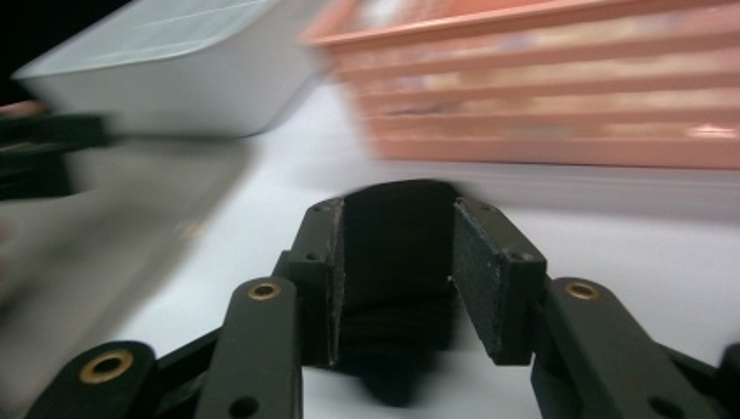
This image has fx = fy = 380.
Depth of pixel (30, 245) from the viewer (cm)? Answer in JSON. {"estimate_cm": 30.5}
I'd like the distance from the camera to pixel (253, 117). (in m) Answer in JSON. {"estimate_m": 0.300}
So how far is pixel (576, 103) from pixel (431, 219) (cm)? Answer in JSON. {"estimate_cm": 7.9}
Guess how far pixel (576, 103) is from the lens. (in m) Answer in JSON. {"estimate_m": 0.160}
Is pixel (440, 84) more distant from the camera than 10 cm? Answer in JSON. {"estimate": true}
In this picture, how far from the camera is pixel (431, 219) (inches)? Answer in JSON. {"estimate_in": 7.0}
